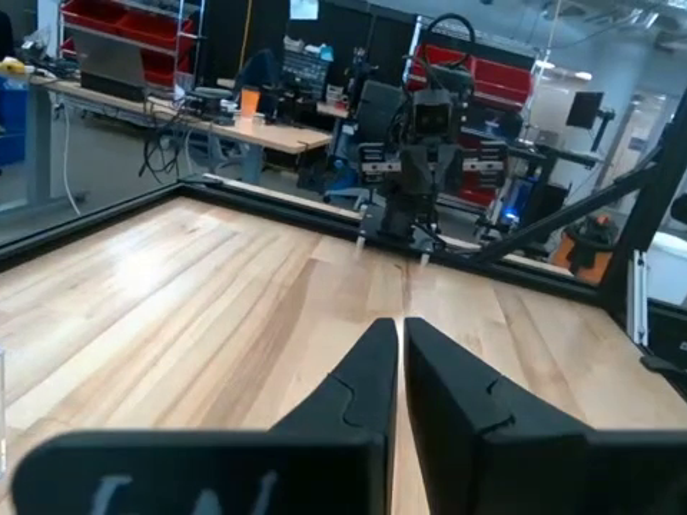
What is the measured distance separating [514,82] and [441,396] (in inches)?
159.28

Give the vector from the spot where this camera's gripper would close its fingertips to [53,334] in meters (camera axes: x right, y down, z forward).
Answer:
(-0.243, 0.041, 0.263)

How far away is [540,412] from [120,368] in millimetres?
357

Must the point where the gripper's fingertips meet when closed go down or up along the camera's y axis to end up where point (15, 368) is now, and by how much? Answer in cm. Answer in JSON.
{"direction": "down", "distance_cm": 5.8}

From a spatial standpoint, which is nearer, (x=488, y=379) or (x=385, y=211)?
(x=488, y=379)

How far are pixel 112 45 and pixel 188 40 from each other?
85.75 inches

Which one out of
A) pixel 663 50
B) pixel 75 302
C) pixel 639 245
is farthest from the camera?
pixel 663 50

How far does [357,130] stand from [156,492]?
143.99 inches

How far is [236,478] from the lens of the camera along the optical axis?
35 mm

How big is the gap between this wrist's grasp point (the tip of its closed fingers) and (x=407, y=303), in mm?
477

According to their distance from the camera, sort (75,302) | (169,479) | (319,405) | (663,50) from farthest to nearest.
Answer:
(663,50), (75,302), (319,405), (169,479)

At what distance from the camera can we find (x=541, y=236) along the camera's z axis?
2.365 feet

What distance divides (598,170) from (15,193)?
386.2 cm

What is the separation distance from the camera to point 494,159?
0.573 m

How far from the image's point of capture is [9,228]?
91.63 inches

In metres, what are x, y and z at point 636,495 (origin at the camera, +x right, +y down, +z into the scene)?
(0.023, 0.018, 0.034)

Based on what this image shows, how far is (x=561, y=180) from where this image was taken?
3.485 metres

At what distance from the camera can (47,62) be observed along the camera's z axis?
7.024 ft

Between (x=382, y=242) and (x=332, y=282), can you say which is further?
(x=382, y=242)

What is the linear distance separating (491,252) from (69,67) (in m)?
2.180

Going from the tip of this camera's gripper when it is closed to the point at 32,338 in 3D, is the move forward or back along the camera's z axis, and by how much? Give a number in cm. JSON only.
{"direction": "forward", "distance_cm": 25.4}

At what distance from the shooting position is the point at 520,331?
58.3cm

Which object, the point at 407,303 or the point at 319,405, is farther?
the point at 407,303

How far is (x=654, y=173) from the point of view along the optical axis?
66.2 cm

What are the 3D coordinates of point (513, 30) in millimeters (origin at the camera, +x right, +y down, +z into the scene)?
(1398, -1866, 3752)

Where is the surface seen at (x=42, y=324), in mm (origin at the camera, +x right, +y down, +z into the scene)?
(-245, 54, 382)

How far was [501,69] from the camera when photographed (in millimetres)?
3636
